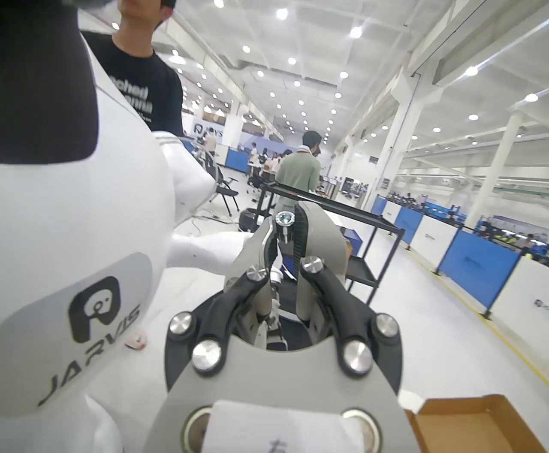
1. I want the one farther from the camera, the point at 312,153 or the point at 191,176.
the point at 312,153
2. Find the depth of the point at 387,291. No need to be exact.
2.9 metres
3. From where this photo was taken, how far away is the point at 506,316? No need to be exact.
2.7 metres
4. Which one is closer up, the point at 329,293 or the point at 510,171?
the point at 329,293
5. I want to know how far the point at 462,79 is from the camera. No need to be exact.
3.5 metres
